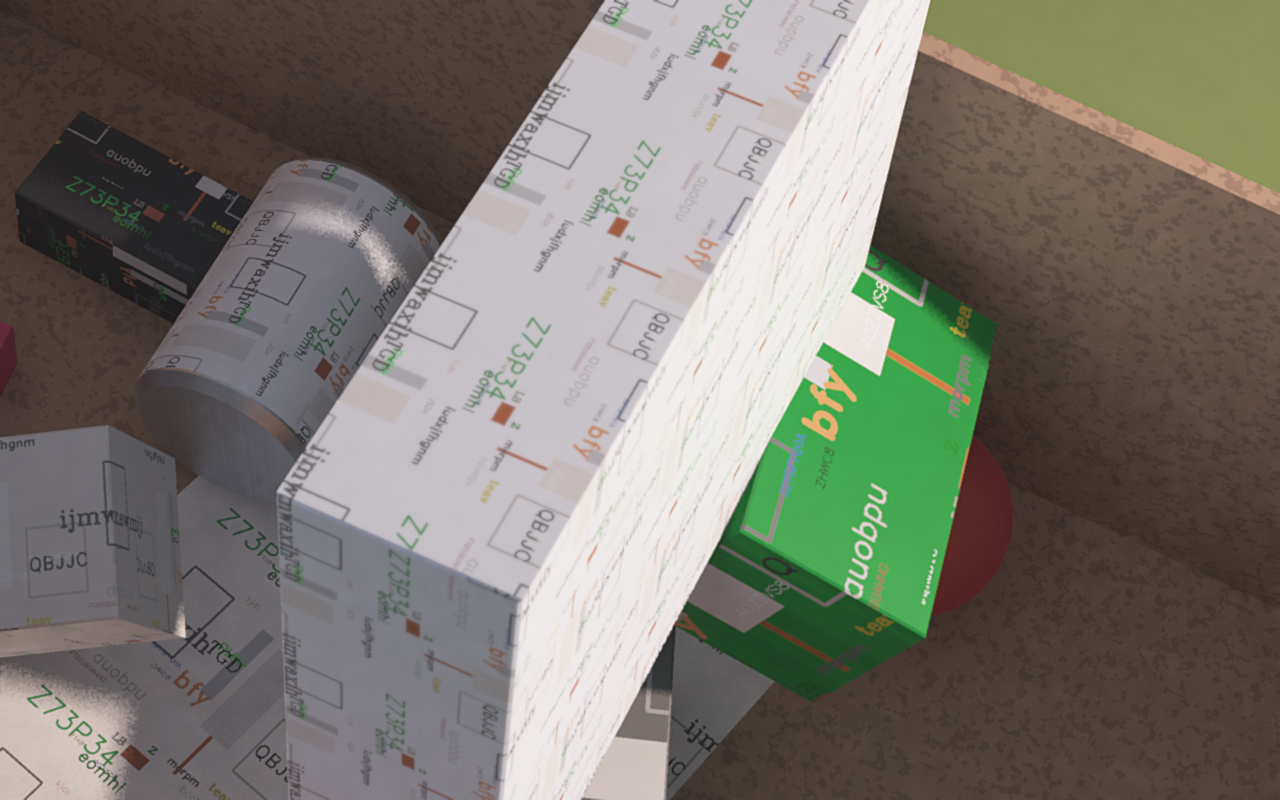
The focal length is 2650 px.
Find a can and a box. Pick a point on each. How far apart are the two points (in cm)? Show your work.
Can: at (283, 323), depth: about 93.3 cm
Box: at (851, 492), depth: about 84.7 cm
Offset in the image plane: about 20.1 cm
Depth offset = 93.3 - 84.7 = 8.6 cm
Distance = sqrt(offset in the image plane^2 + depth offset^2) = sqrt(20.1^2 + 8.6^2) = 21.9 cm
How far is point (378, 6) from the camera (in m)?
0.956
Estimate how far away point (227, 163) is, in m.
1.049
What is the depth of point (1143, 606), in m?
1.014
